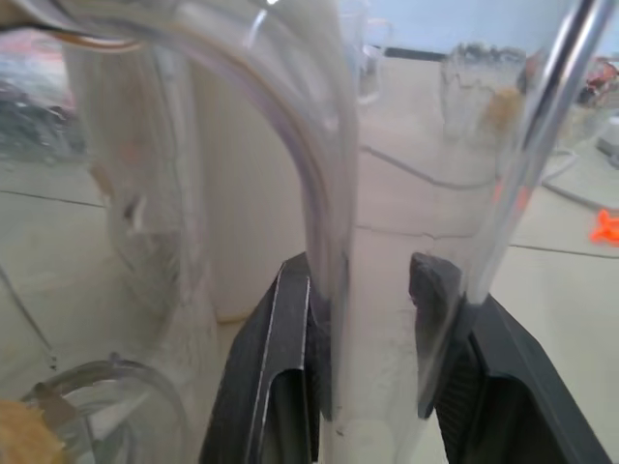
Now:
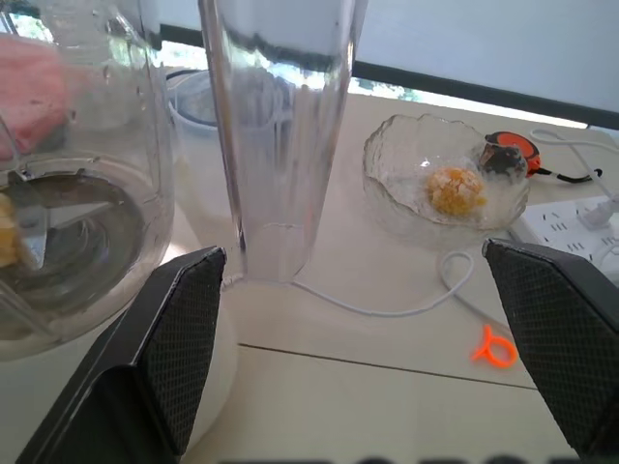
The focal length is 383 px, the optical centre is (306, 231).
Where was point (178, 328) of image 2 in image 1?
on the gripper
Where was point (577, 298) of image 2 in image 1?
on the gripper
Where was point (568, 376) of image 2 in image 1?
on the gripper
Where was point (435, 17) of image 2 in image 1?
out of view
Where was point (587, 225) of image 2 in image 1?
out of view
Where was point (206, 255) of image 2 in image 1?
on the gripper
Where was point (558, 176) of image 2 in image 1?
out of view
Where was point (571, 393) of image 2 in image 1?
on the gripper
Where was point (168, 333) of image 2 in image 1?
on the gripper
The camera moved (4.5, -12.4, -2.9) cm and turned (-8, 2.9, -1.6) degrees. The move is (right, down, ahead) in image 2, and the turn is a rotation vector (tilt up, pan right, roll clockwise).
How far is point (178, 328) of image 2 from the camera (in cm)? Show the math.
In image 1: it moves with the camera, so can't triangulate
Depth: about 7.0 cm
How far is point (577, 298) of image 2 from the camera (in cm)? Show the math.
In image 1: it moves with the camera, so can't triangulate
Depth: about 6.7 cm
